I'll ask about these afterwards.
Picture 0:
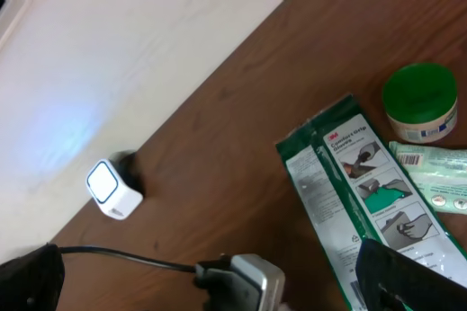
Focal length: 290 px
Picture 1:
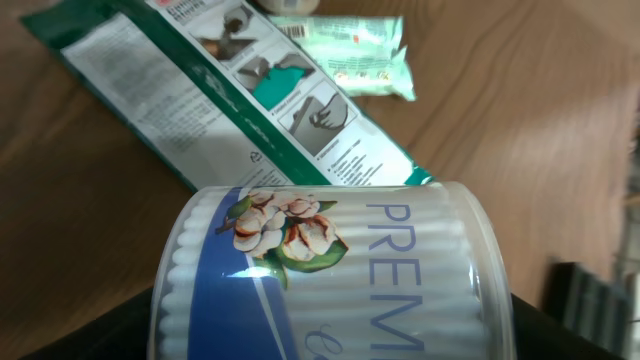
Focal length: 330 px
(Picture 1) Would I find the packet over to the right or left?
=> left
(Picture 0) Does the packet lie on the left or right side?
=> right
